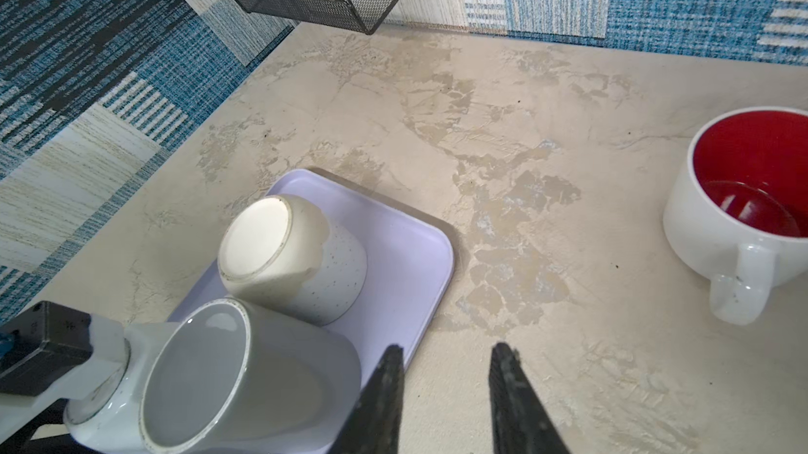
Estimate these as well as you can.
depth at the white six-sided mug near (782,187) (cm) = 23.0
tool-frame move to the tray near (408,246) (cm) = left by 3.4, down by 11.2 and forward by 19.6
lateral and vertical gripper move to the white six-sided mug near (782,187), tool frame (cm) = right by 23.7 and down by 2.2
